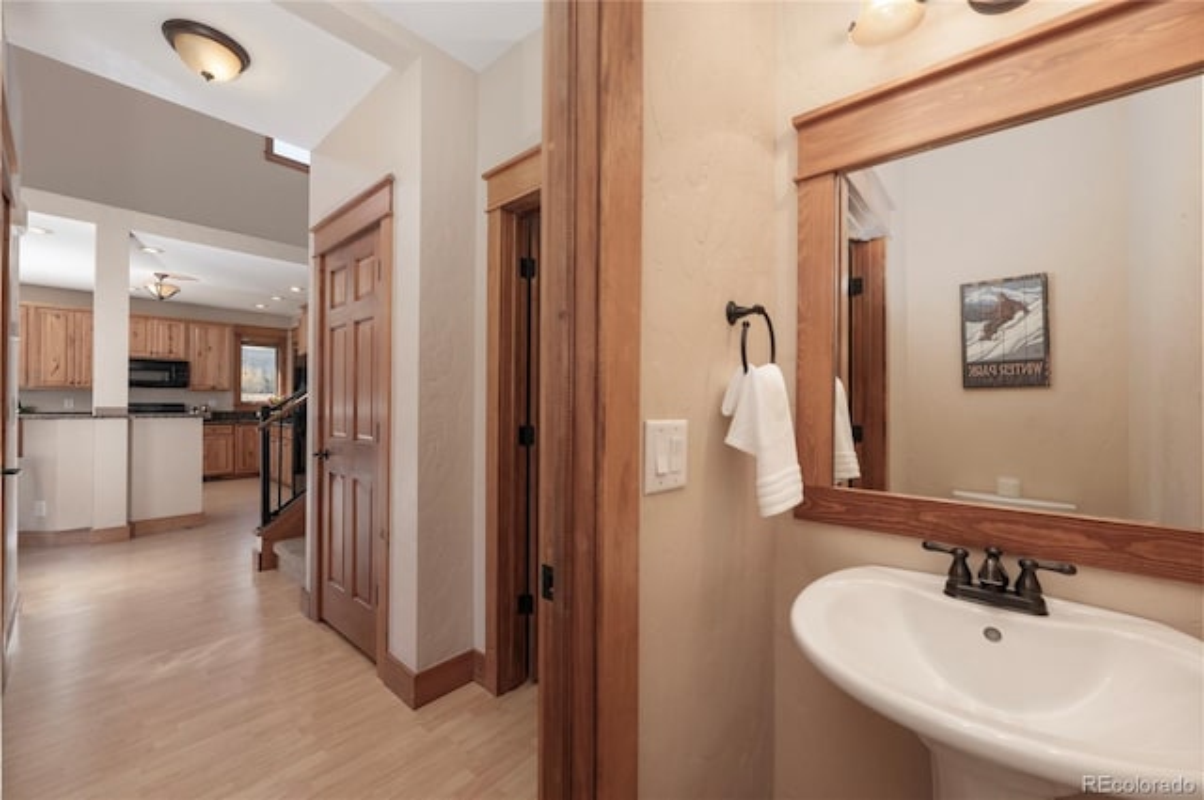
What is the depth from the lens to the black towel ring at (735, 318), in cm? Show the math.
Edge pixels: (725, 304), (776, 351)
Physical size across the view ≈ 15.3 cm
Size in pixels = √((776 - 725)² + (351 - 304)²) = 69 px
Focal length ≈ 500 px
Distance = focal length · physical size / size in pixels = 500 · 15.3 / 69 = 110.9 cm
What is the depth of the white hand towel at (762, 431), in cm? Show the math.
Edge pixels: (750, 365), (775, 516)
Physical size across the view ≈ 30.9 cm
Size in pixels = √((775 - 750)² + (516 - 365)²) = 153 px
Distance = focal length · physical size / size in pixels = 500 · 30.9 / 153 = 101.0 cm
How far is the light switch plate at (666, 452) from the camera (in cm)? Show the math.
Edge pixels: (666, 419), (665, 492)
Physical size across the view ≈ 13.7 cm
Size in pixels = √((666 - 665)² + (492 - 419)²) = 73 px
Distance = focal length · physical size / size in pixels = 500 · 13.7 / 73 = 93.8 cm
